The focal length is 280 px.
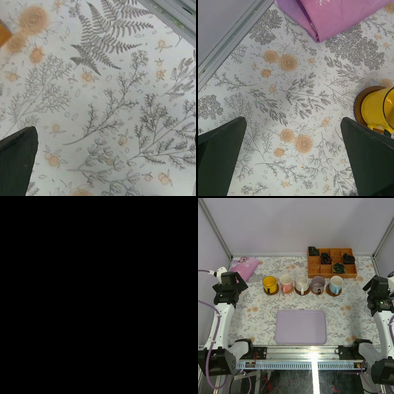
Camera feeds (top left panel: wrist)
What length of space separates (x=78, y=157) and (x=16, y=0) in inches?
9.86

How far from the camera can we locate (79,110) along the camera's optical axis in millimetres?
369

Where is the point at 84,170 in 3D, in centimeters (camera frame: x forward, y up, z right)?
(35.1, -9.1, -1.6)

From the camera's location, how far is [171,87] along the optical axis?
0.349 metres

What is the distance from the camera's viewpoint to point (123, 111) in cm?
35.6

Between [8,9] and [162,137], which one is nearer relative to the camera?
[162,137]

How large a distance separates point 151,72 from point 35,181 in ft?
0.670

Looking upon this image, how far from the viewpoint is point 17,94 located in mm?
394

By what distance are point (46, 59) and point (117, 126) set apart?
0.454 ft

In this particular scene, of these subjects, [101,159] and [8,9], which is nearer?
[101,159]

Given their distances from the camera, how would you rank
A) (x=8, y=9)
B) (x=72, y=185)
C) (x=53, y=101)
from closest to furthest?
(x=72, y=185) → (x=53, y=101) → (x=8, y=9)

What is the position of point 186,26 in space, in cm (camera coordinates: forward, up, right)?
(36.2, 9.4, 11.7)

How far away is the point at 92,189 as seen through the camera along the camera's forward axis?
0.345 m

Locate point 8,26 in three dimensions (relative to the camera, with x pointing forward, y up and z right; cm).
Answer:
(42.0, 10.4, -13.1)

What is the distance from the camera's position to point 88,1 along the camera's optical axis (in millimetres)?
401

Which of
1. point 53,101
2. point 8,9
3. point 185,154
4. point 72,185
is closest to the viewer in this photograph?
point 185,154

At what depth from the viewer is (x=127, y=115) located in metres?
0.354

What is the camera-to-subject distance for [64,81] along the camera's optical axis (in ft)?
1.254

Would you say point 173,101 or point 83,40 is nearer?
point 173,101

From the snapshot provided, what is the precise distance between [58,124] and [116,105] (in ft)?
0.266

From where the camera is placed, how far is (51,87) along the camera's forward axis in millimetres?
385

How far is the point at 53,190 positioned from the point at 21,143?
0.809ft

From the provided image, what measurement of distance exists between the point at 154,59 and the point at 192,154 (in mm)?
128
